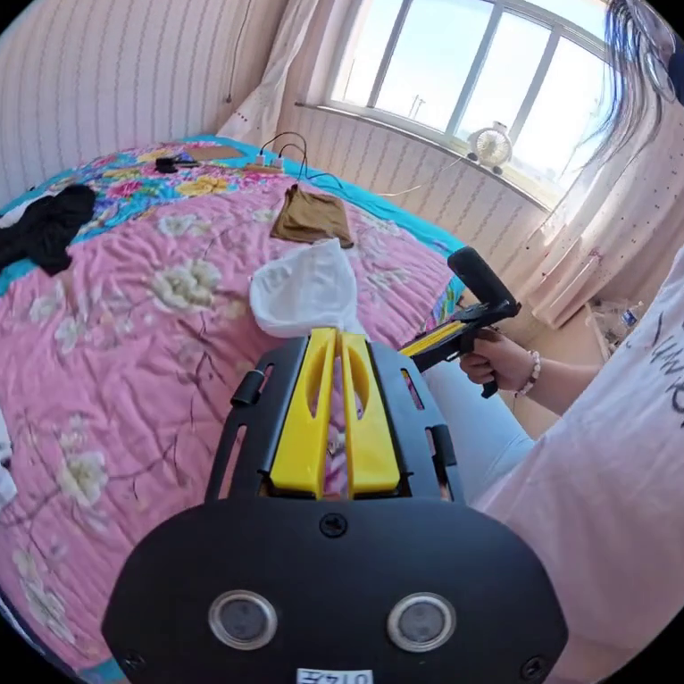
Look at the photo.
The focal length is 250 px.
**Question:** Identify the one closer to the camera: point [246, 270] or point [377, 422].
**Answer:** point [377, 422]

**Question:** Next, the distance between point [254, 356] and point [398, 258]. Answer in inches.
**Answer:** 20.4

**Question:** Depth reading at point [495, 448], in inches?
**Answer:** 13.1

**Question:** Give me the depth of point [150, 228]. Answer in inches.
**Answer:** 19.6

**Question:** Tell me whether point [398, 258] is closer to the camera than point [138, 349].
**Answer:** No

**Question:** Any idea how far point [150, 228] is from point [495, 448], in inches?
**Answer:** 34.8

